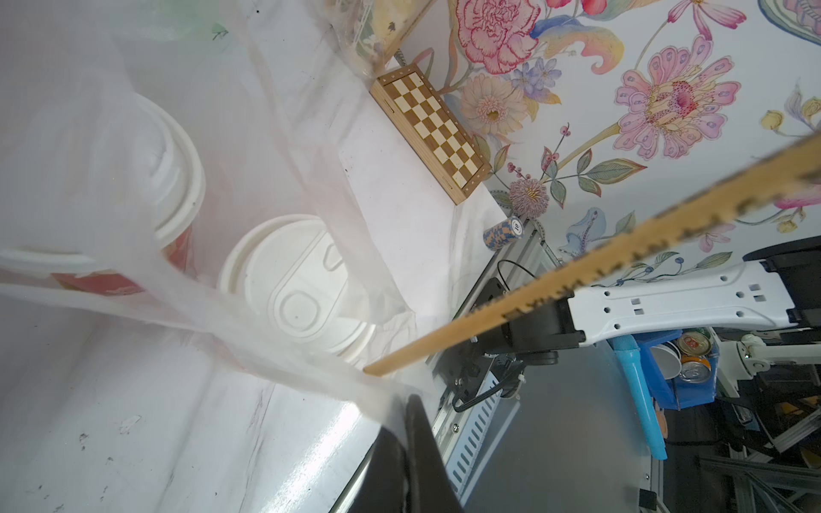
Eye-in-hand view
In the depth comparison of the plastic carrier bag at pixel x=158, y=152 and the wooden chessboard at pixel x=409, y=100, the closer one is the plastic carrier bag.
